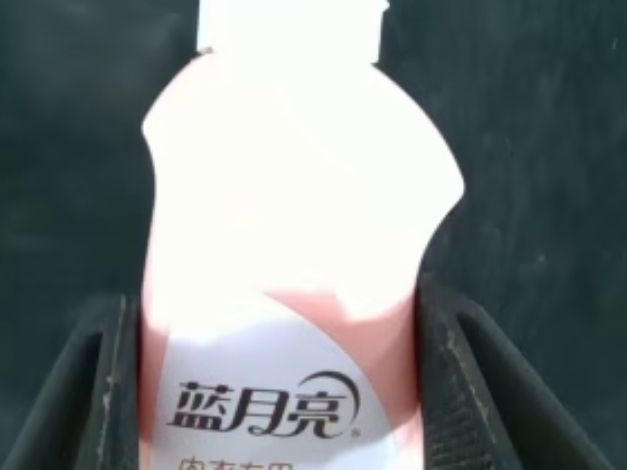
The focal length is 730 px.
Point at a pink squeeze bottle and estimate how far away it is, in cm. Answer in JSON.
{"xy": [305, 168], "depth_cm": 10.4}
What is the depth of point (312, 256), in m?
0.105
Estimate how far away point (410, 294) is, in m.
0.113
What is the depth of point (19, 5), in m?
0.162
